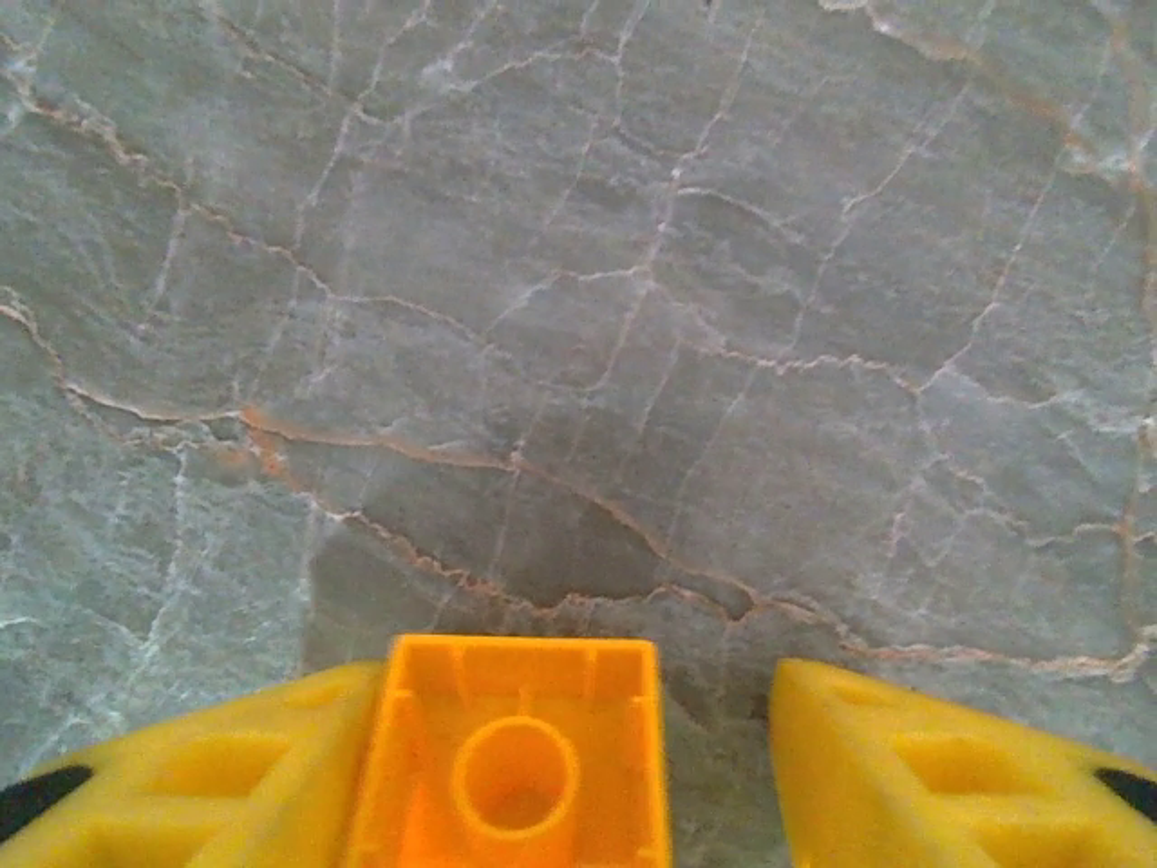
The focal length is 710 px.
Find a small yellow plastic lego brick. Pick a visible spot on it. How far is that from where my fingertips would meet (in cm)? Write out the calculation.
Where the fingertips would meet: pixel (588, 694), depth ≈ 9.3 cm
Small yellow plastic lego brick: pixel (516, 758), depth ≈ 7.9 cm
Ahead = object depth - fingertip depth = 7.9 - 9.3 = -1.4 cm
Right of the fingertips ≈ -0.8 cm
Down from the fingertips ≈ 0.2 cm
Total distance = √(ahead² + right² + down²) = √((-1.4)² + (-0.8)² + 0.2²) = 1.6 cm
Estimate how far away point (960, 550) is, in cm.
9.5
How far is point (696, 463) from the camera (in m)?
0.10
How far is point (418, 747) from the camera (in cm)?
8.5
